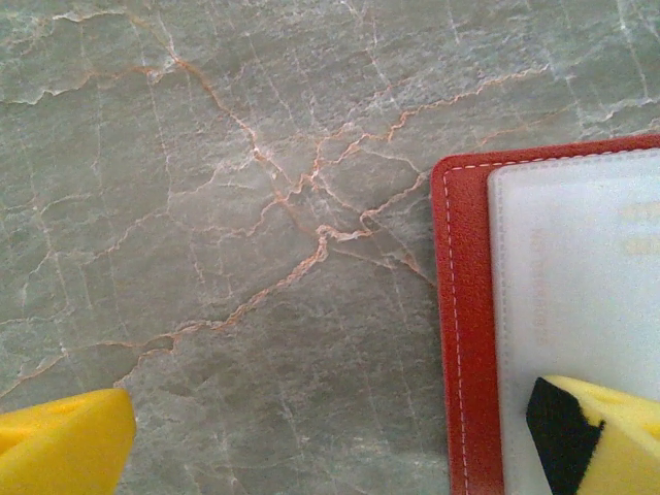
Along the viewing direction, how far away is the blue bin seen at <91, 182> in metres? I can't spot any blue bin.
